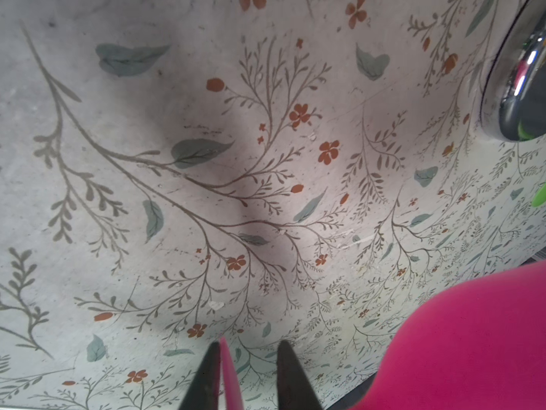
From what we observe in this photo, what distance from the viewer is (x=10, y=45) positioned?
7.6cm

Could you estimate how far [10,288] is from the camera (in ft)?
0.381

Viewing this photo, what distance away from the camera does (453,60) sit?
0.178m

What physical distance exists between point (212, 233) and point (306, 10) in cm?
11.9

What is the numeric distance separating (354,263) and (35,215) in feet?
0.848

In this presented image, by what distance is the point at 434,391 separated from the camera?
0.095m

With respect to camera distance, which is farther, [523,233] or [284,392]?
[523,233]

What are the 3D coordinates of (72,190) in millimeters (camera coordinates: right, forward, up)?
(-90, 107, 6)

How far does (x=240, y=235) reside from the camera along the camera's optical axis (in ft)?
0.568

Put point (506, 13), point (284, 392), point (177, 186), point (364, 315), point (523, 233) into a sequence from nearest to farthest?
point (284, 392), point (177, 186), point (506, 13), point (364, 315), point (523, 233)

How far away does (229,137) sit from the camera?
0.429 ft

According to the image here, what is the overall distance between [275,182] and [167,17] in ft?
0.311

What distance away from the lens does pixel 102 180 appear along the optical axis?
0.111m

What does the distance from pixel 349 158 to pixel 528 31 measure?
0.434 ft

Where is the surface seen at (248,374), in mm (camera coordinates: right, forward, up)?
(-31, 307, -193)

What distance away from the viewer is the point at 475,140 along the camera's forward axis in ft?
0.806

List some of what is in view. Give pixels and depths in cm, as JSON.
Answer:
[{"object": "pink bowl", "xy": [497, 358], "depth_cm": 9.3}]
